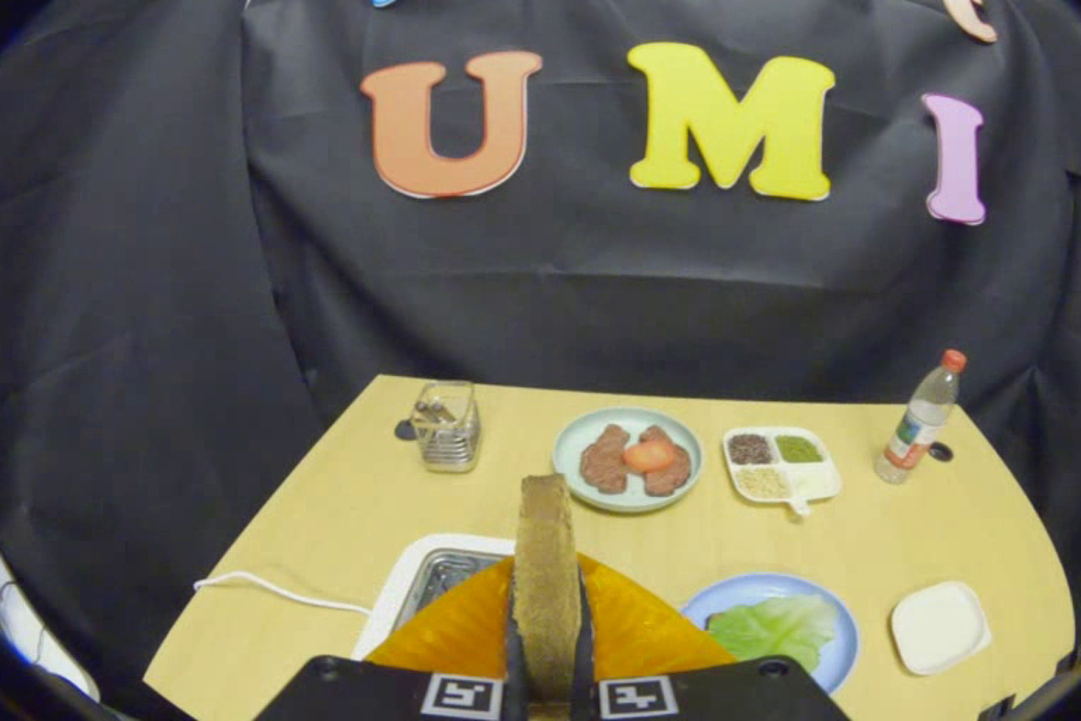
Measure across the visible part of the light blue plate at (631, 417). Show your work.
True size ≈ 20.2 cm
Edges: (552, 459), (703, 459)
Size in pixels = 703 − 552 = 151 px
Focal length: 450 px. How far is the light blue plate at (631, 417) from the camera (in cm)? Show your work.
Depth = focal length × true size / size in pixels = 450 × 20.2 / 151 = 60.2 cm
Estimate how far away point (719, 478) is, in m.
0.563
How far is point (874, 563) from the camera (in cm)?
38.7
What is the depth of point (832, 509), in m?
0.485
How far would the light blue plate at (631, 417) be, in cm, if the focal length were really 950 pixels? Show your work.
Depth = focal length × true size / size in pixels = 950 × 20.2 / 151 = 127.1 cm
